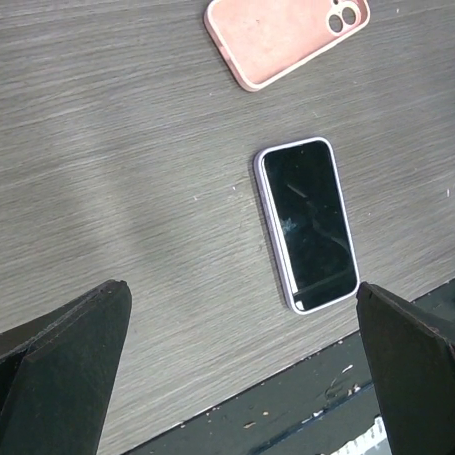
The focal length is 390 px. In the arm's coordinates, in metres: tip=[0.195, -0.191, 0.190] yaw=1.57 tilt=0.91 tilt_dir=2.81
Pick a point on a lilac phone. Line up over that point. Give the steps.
Lilac phone: pixel (309, 227)
Spot straight below the gripper: (158, 258)
Error right in the picture ≈ 0.131 m
Error up in the picture ≈ 0.025 m
Picture right, in the arm's axes = (cos(yaw), sin(yaw)) = (cos(1.57), sin(1.57)) = (0.001, 1.000)
Picture up, in the arm's axes = (-sin(yaw), cos(yaw)) = (-1.000, 0.001)
Move = error right * picture right + error up * picture up = 0.131 * (0.001, 1.000) + 0.025 * (-1.000, 0.001) = (-0.025, 0.131) m
Goal = tip + move = (0.195, -0.191) + (-0.025, 0.131) = (0.170, -0.060) m
Distance to move = sqrt((-0.025)^2 + 0.131^2) = 0.133 m
Lined up before the move (within 0.02 m)? 0.133 >= 0.02, so no
